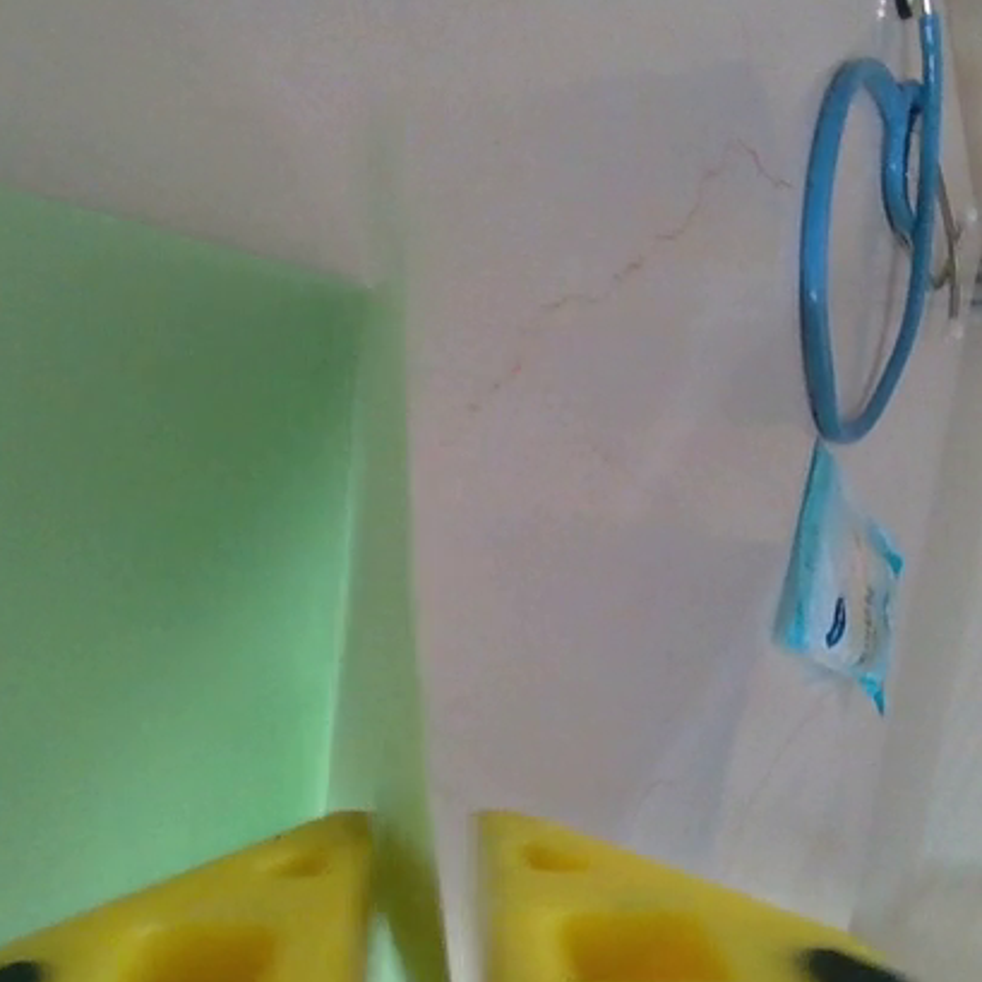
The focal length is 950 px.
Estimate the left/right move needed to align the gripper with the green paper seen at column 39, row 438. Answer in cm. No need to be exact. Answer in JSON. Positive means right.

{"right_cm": -5}

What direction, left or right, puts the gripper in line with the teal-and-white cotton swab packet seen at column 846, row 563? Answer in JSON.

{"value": "right"}

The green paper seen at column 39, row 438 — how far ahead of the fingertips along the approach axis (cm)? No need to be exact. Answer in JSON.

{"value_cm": 5}

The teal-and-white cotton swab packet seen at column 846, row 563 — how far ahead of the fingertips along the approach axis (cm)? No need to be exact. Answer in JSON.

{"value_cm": 31}

